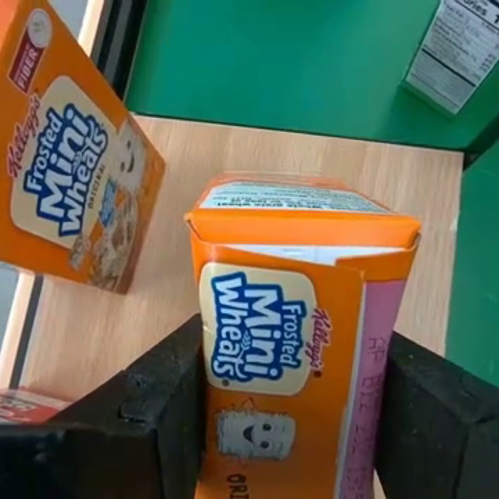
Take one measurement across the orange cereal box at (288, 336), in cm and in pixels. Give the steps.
True size ≈ 3.2 cm
Edges: (203, 336), (390, 336)
Size in pixels = 390 − 203 = 187 px
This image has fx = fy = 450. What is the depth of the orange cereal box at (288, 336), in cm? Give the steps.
Distance from the camera = focal length × true size ÷ size in pixels = 450 × 3.2 ÷ 187 = 7.7 cm
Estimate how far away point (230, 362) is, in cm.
7.7
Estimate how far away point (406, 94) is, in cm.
26.4
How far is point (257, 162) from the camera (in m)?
0.22
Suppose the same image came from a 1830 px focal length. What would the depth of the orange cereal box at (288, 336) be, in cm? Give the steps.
Distance from the camera = focal length × true size ÷ size in pixels = 1830 × 3.2 ÷ 187 = 31.3 cm
